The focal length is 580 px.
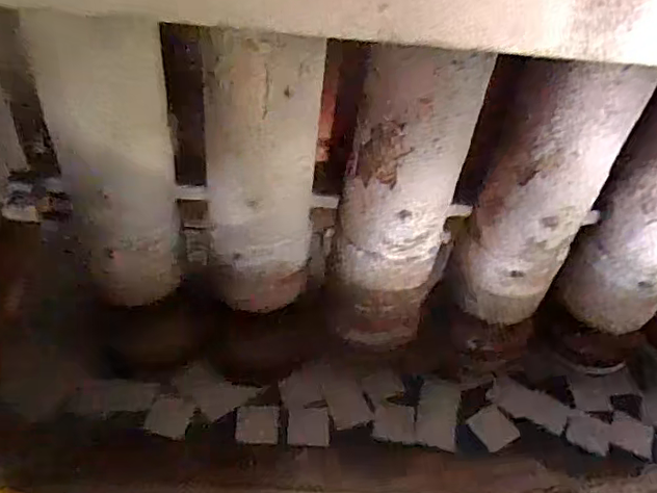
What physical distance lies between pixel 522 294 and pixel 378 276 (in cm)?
14.3

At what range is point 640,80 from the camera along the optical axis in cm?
42.7

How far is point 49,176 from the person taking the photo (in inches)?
20.54

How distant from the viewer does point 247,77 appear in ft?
1.359

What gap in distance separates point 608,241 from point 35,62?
52.4cm

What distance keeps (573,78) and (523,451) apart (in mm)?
421

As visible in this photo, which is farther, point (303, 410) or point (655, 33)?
point (303, 410)

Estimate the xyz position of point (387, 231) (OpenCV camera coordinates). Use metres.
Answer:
(0.052, -0.013, 0.523)

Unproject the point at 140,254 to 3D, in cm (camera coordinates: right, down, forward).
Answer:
(-17.5, 0.7, 53.6)

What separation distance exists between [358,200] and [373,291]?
10.4cm

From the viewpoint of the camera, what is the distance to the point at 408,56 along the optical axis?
1.361 ft

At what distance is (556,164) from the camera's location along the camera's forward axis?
0.481 m

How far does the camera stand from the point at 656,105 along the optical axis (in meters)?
0.494

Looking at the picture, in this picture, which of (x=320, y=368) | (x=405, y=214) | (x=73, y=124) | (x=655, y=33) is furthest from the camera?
(x=320, y=368)

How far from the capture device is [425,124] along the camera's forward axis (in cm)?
44.9

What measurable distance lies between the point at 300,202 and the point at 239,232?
6.2 cm

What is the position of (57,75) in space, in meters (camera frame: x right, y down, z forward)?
(-0.190, -0.120, 0.402)

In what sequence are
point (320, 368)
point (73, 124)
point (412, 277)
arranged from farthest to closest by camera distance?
point (320, 368) > point (412, 277) > point (73, 124)

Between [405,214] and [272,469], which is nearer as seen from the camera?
[405,214]

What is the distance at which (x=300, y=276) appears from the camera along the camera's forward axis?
0.600 meters

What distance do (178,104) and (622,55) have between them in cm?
37.2

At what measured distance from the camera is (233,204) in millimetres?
504

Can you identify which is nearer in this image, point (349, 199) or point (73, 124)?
point (73, 124)
